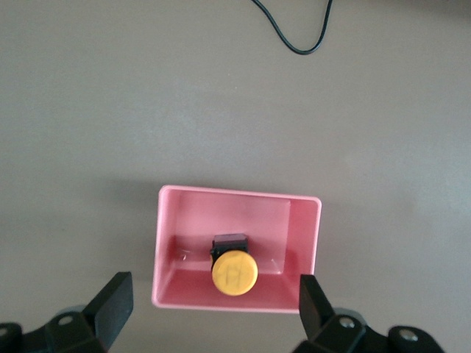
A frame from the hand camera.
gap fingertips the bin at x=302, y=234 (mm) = 144
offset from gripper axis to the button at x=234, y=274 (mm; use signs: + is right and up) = (9, -32)
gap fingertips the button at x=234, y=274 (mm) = 82
